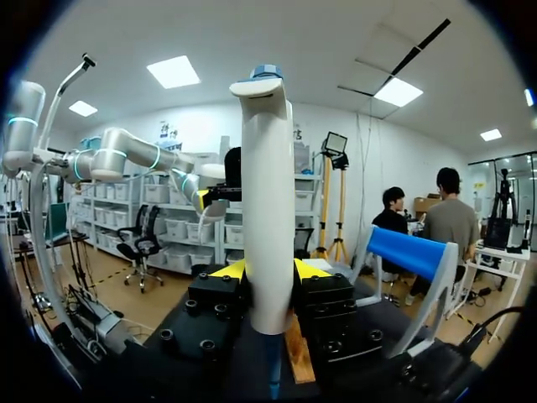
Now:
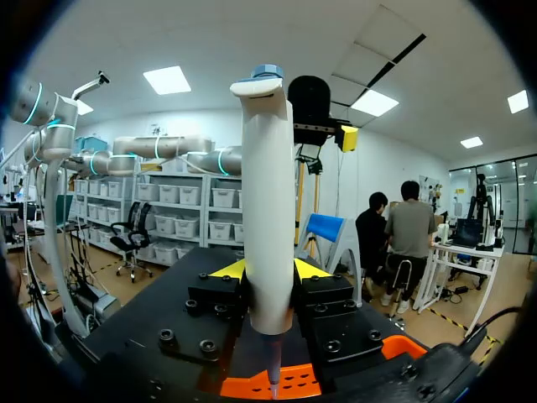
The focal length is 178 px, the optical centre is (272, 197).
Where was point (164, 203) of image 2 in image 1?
[174, 205]
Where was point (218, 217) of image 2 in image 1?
[235, 219]
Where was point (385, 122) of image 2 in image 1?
[408, 113]
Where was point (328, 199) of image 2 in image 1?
[353, 196]
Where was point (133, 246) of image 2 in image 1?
[141, 254]
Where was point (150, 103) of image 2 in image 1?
[157, 99]
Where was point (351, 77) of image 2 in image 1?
[376, 63]
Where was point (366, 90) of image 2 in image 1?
[390, 77]
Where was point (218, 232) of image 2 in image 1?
[235, 235]
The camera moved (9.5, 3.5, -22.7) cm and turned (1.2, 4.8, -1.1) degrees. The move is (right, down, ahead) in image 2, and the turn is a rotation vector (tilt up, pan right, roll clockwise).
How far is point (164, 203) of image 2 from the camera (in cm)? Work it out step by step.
In image 1: (174, 205)
Lens distortion: too large to triangulate
Estimated depth: about 205.8 cm
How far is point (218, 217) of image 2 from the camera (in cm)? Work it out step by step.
In image 1: (235, 219)
Lens distortion: small
Corrected for the turn = (235, 219) rotated by (-1.2, -4.8, 1.1) degrees = (219, 222)
Parallax in y = 222 - 217 = 5 px, too small to triangulate
Estimated depth: about 247.8 cm
